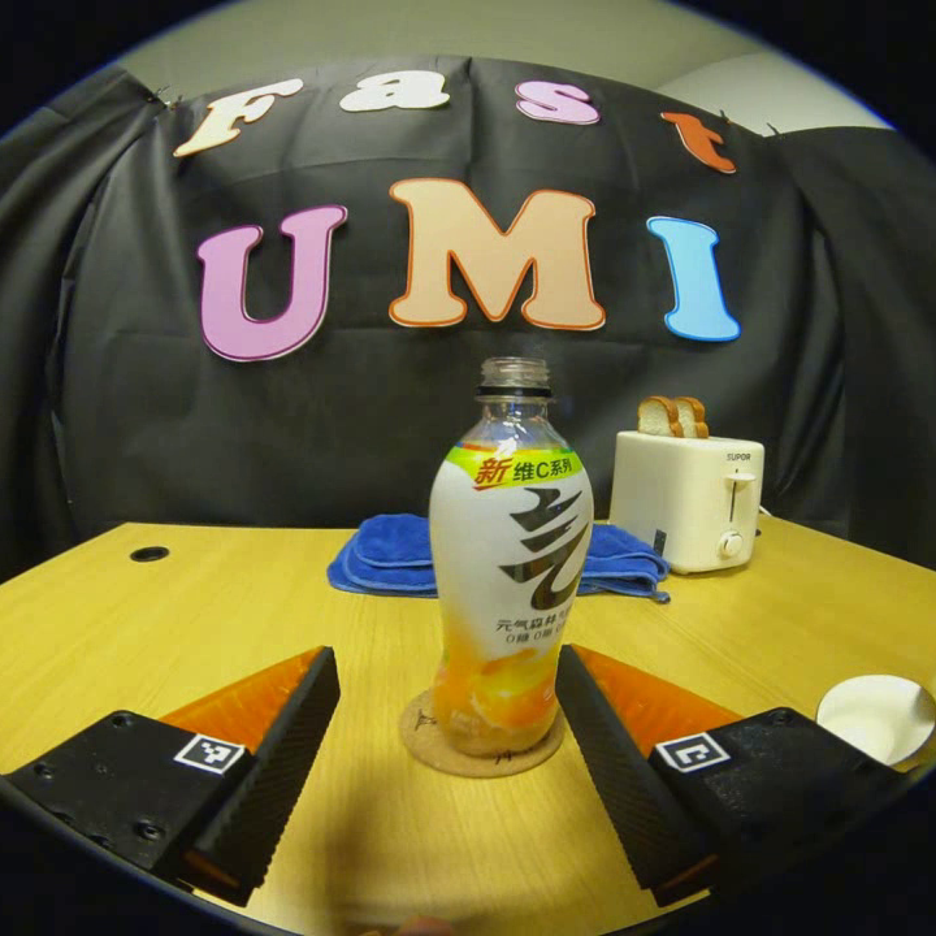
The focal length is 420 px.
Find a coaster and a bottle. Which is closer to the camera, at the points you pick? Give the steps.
Coaster: pixel (417, 726), depth ≈ 18.5 cm
Bottle: pixel (510, 511), depth ≈ 12.4 cm
Compare the depths: 12.4 < 18.5
Answer: bottle
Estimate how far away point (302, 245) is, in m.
0.548
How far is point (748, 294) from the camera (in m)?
0.599
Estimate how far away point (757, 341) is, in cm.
60.7
